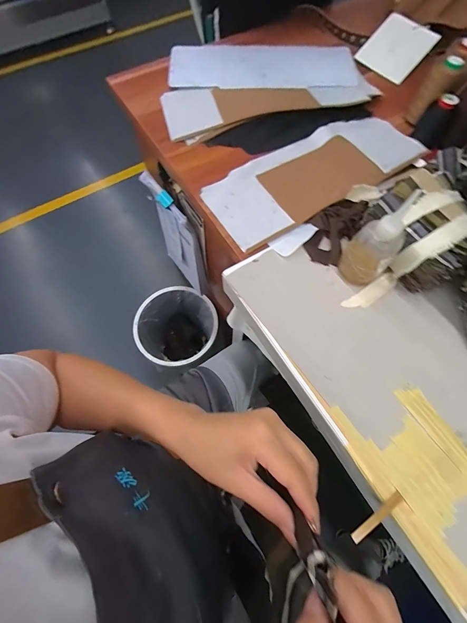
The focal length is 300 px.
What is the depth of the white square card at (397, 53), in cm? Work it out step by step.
Edge pixels: (418, 23), (375, 72)
Real size ≈ 15.4 cm
Apparent size = √((418 − 375)² + (72 − 23)²) = 65 px
Depth = focal length × real size ÷ apparent size = 300 × 15.4 ÷ 65 = 71.1 cm
